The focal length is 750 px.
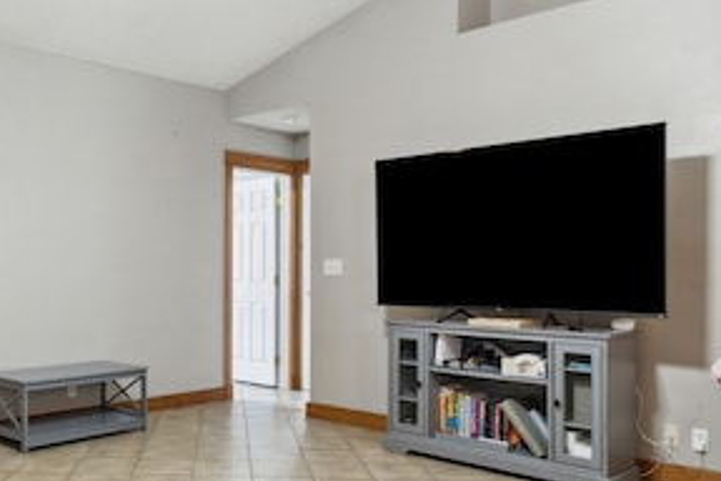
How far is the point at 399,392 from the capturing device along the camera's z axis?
4.66 m

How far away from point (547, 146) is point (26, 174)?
3140 mm

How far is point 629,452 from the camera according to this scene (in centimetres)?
419

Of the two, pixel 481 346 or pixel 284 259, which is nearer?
pixel 481 346

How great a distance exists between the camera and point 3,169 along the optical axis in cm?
446

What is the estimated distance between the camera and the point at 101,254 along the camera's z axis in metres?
5.10

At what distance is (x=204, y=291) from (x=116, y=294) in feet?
2.77

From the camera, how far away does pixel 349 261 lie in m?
5.34

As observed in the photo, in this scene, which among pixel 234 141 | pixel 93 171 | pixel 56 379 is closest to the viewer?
pixel 56 379

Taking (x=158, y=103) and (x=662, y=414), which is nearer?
(x=662, y=414)

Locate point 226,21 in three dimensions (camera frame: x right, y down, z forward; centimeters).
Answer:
(-92, -147, 500)

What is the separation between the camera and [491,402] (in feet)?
14.5

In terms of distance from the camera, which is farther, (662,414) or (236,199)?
(236,199)

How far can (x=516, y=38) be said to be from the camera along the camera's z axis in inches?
187

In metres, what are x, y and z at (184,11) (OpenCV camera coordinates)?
(-1.15, -1.48, 4.75)

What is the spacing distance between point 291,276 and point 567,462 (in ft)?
10.6

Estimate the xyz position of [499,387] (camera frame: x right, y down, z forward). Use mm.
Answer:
(778, 882, 4737)

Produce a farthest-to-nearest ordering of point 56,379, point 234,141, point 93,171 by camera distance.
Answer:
point 234,141
point 93,171
point 56,379

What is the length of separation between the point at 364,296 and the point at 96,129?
7.31ft

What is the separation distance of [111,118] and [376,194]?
1971mm

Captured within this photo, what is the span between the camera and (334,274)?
5.42m

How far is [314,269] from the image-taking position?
554 centimetres

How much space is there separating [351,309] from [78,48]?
2.59 m
